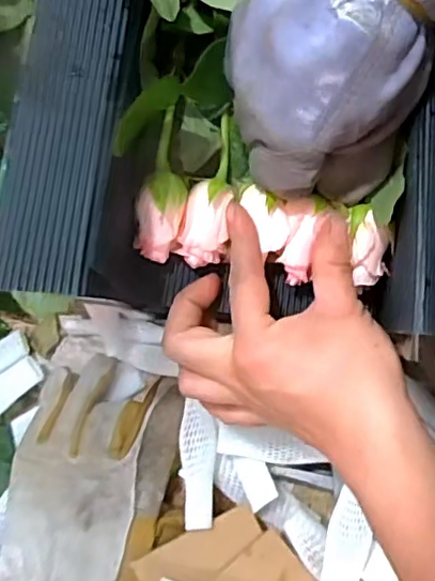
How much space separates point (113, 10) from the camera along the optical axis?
280 millimetres

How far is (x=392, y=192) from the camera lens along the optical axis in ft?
0.974

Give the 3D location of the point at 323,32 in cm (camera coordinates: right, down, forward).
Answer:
(4.4, -10.8, 23.6)

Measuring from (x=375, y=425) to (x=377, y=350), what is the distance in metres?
0.034

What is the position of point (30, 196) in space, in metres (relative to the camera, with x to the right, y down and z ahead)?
(-0.080, -0.043, 0.277)

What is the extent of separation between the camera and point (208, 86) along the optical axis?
1.048 ft

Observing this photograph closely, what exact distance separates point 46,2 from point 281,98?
12.8 centimetres

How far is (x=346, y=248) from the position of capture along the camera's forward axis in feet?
0.997

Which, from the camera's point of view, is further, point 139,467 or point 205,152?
point 139,467

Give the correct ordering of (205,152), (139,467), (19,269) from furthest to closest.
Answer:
1. (139,467)
2. (205,152)
3. (19,269)

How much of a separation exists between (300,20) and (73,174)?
12.0 cm

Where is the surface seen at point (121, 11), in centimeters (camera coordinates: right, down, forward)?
(-4.5, -13.3, 28.1)

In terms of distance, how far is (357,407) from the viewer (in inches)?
10.59

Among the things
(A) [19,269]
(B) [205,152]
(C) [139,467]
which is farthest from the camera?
(C) [139,467]

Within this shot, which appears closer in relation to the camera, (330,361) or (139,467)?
(330,361)

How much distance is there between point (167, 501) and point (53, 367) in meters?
0.121

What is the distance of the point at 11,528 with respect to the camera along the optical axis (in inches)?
17.49

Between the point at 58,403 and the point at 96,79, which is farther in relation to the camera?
the point at 58,403

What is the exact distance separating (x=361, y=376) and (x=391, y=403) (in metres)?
0.017

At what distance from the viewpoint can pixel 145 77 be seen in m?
0.314

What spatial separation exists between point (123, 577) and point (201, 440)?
9.3 cm

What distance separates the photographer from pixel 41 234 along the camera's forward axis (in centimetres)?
27.4

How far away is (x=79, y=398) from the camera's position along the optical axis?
1.437 ft
